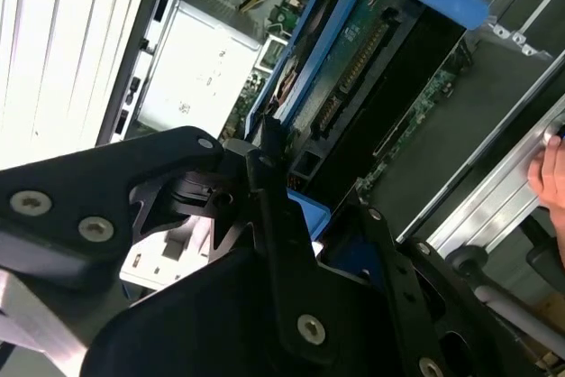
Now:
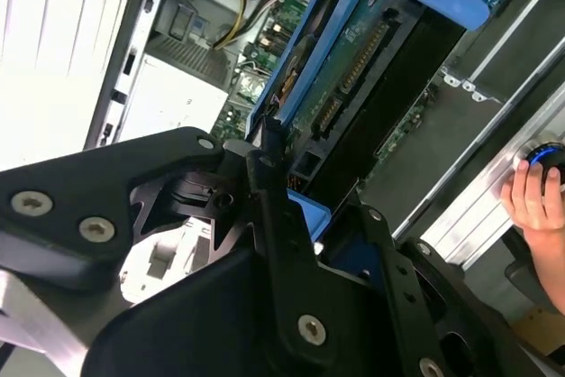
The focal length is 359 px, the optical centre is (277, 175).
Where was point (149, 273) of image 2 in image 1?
[164, 254]
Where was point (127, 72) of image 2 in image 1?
[158, 19]
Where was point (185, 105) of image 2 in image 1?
[217, 58]
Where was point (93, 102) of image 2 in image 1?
[120, 52]
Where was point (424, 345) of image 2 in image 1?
on the gripper
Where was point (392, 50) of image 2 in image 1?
moved
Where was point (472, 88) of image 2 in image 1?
[522, 40]
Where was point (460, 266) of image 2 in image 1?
[483, 248]
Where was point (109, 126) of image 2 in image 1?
[136, 80]
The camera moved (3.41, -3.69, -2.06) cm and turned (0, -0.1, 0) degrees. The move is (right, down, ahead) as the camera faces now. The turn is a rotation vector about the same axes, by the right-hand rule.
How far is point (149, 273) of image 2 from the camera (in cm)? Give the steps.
Match in image 1: (164, 254)
Lens distortion: small
With the camera's turn undone = (164, 254) rotated by (0, 0.1, 0) degrees = (165, 254)
Parallax in y = 254 - 273 = -19 px
Pixels from centre = 254 - 175 = 79 px
Depth = (focal length · move down - pixels from centre · move ahead) / parallax = (359 · (-3.69) - 79 · (-2.06)) / (-19) = (-1324.71 - (-162.74)) / (-19) = -1161.97 / (-19) = 61.2 cm
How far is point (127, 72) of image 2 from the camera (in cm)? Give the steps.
Match in image 1: (158, 19)
Lens distortion: small
With the camera's turn undone = (158, 19) rotated by (0, 0.1, 0) degrees = (159, 19)
Parallax in y = 19 - 72 = -53 px
Pixels from centre = 19 - 175 = -156 px
Depth = (focal length · move down - pixels from centre · move ahead) / parallax = (359 · (-3.69) - (-156) · (-2.06)) / (-53) = (-1324.71 - 321.36) / (-53) = -1646.07 / (-53) = 31.1 cm
